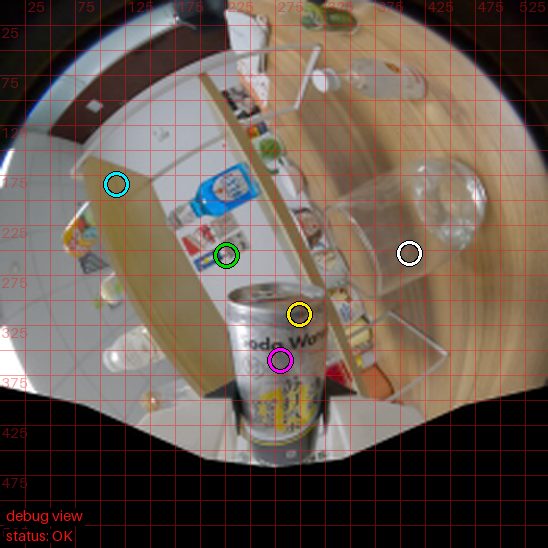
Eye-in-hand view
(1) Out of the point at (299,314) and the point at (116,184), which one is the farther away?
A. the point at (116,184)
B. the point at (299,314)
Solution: A
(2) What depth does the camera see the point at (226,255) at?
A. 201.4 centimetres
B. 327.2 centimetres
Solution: A
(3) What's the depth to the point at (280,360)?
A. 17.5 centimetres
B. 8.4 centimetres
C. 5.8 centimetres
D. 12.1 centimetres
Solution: B
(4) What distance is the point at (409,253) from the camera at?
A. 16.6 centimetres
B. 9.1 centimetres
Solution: B
